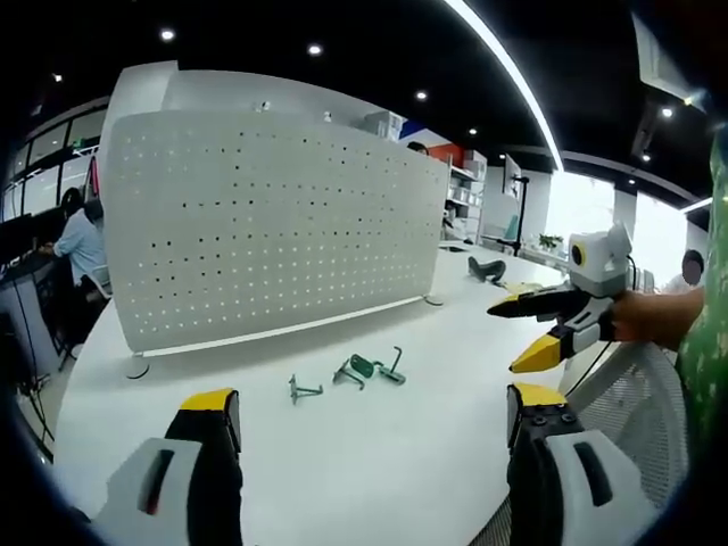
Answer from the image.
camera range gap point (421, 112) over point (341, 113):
68.6 centimetres
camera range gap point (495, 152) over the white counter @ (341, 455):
415.5 centimetres
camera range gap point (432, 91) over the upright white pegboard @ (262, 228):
235.5 centimetres
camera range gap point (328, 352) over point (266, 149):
8.4 centimetres
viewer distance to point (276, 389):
27.7 centimetres
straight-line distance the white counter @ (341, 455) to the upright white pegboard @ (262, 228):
32.2 centimetres
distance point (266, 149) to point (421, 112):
421.8 centimetres
